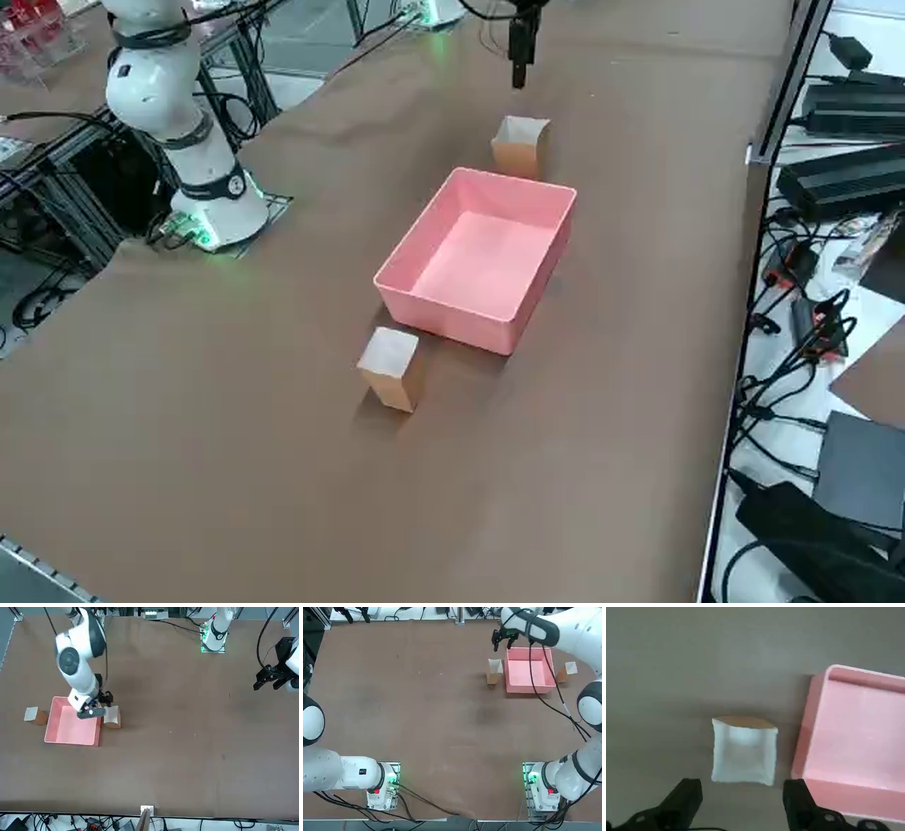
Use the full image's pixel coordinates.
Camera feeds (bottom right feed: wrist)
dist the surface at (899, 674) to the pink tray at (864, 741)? 5.9 in
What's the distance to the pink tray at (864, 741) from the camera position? 15.9 in
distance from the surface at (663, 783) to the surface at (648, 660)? 10.2 in
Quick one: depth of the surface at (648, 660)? 14.6 in
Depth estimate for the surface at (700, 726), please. 15.6 in
